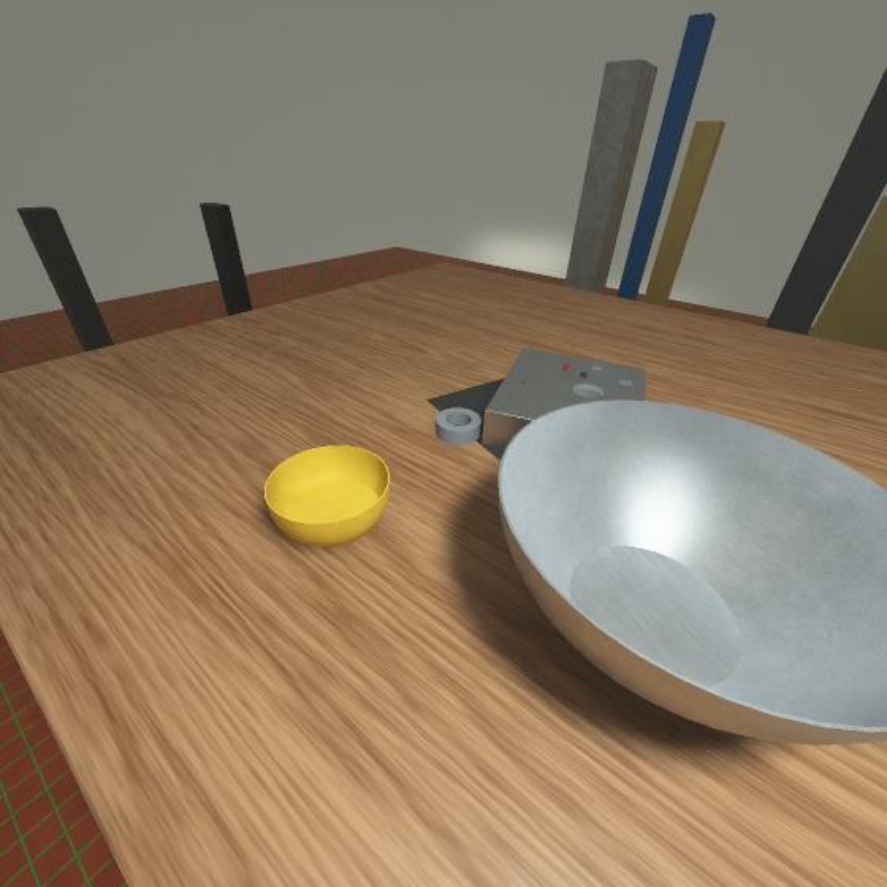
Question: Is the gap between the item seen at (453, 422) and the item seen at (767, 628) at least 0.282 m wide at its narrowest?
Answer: no

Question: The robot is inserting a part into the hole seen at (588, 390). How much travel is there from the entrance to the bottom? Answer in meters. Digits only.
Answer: 0.007

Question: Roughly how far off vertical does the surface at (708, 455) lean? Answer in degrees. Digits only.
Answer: 24

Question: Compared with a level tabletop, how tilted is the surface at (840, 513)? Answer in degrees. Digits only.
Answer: 70

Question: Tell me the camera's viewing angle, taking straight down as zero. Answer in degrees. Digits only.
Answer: 55

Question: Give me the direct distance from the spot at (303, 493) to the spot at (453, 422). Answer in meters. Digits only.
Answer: 0.208

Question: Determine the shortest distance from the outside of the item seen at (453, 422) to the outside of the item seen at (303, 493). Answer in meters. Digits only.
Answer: 0.113

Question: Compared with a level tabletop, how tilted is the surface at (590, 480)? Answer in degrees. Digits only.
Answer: 54

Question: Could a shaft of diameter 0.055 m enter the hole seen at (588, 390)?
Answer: no

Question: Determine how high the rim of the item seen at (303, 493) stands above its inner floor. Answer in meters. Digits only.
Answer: 0.036

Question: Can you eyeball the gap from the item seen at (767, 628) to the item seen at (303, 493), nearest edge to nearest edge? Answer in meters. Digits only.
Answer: 0.111

